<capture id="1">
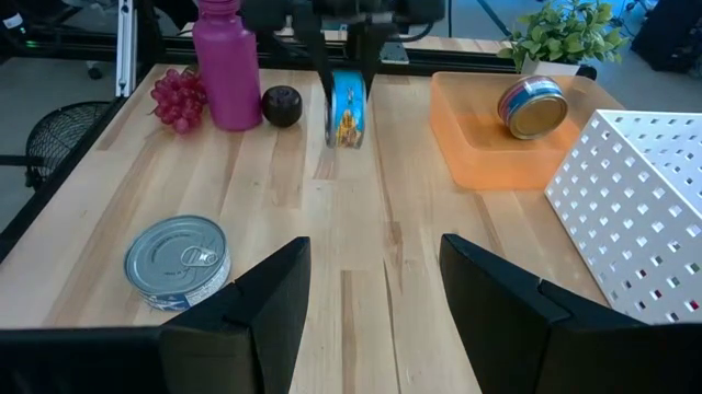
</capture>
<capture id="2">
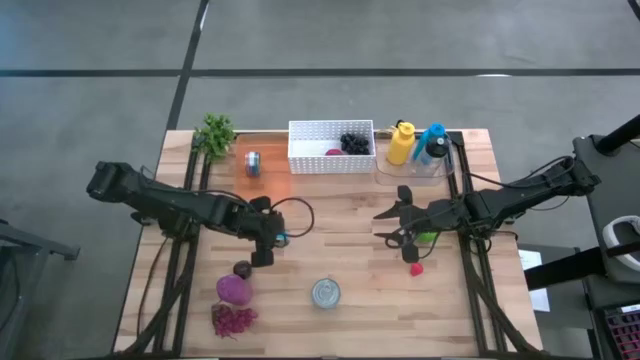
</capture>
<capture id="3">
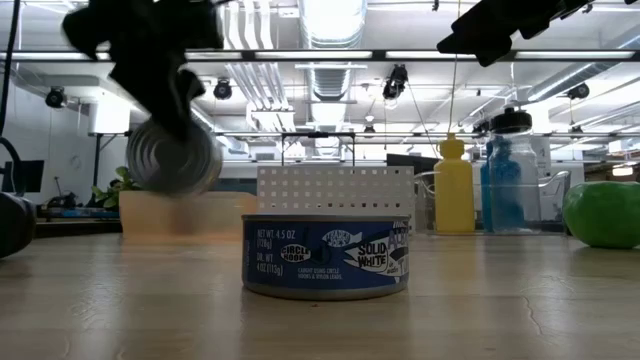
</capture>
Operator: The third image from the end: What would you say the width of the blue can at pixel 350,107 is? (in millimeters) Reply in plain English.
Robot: 34 mm wide.
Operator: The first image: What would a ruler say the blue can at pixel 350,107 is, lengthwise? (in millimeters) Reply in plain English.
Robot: About 77 mm.
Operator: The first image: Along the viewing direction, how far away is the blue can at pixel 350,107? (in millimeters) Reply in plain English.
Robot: Around 351 mm.
